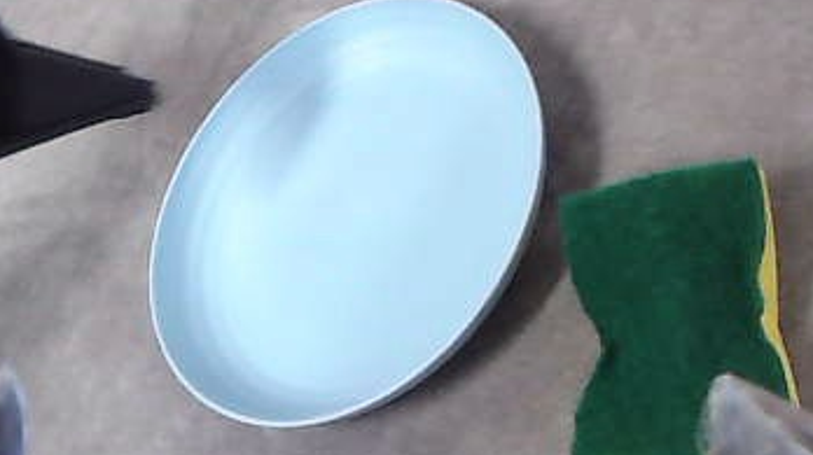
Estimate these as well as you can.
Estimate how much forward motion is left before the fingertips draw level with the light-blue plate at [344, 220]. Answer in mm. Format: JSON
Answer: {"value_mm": 309}
